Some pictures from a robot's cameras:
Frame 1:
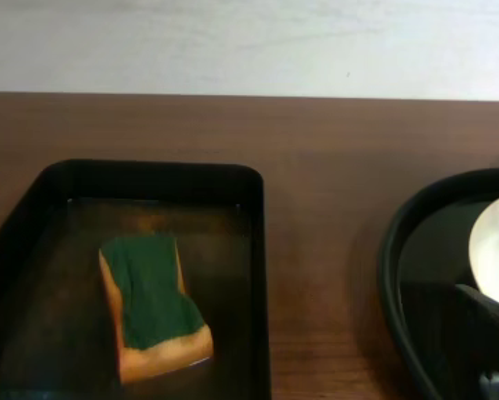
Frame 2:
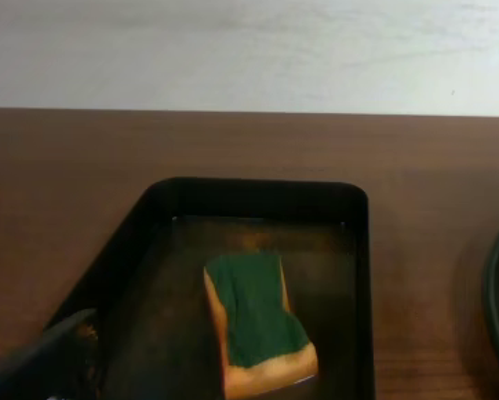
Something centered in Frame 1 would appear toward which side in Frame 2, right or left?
right
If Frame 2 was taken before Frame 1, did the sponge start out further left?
no
